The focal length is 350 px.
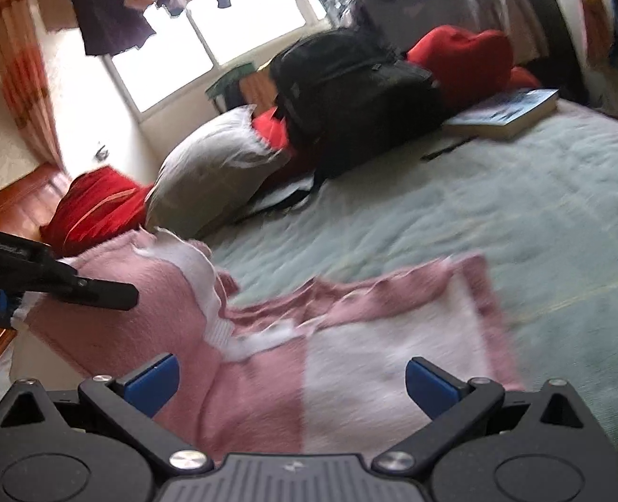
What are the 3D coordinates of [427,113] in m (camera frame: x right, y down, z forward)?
(0.254, -0.297, 0.687)

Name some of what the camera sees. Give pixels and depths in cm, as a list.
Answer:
- green bedspread [542, 235]: 31.1 cm
- black backpack [353, 93]: 65.1 cm
- book [509, 112]: 60.6 cm
- grey pillow [210, 164]: 84.4 cm

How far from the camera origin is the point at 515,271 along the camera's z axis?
28.9 cm

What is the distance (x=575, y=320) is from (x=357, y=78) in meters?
0.614

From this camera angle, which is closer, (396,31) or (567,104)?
(567,104)

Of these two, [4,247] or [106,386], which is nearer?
[106,386]

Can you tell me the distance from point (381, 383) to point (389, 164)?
51.7 cm

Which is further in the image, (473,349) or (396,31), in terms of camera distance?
(396,31)

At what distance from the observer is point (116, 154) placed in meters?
2.166

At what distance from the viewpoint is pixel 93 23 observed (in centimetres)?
127.2

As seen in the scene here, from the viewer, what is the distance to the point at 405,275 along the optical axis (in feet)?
1.015

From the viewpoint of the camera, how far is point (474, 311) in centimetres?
24.3

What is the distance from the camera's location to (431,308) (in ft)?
0.894

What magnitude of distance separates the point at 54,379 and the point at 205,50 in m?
2.713

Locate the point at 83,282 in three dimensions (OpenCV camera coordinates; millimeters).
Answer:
(-135, 17, 181)

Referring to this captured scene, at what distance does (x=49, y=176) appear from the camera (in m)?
1.465

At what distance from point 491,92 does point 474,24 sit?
1.123m

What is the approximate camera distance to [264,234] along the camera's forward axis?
648 mm
